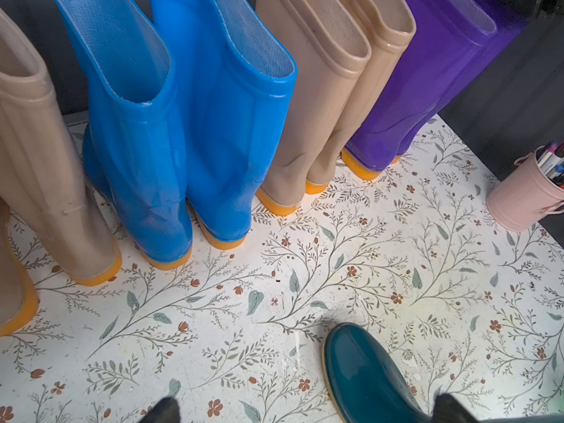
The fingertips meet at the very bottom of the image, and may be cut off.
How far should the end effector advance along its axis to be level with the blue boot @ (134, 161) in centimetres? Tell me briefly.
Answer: Around 15.8 centimeters to go.
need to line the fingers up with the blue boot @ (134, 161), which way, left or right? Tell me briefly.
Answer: Hmm, left.
